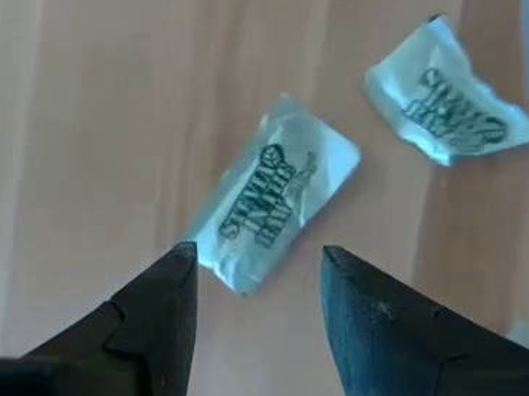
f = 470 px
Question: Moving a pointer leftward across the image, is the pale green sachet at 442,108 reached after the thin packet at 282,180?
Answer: No.

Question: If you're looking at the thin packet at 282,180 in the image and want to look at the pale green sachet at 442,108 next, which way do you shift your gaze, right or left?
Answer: Right.

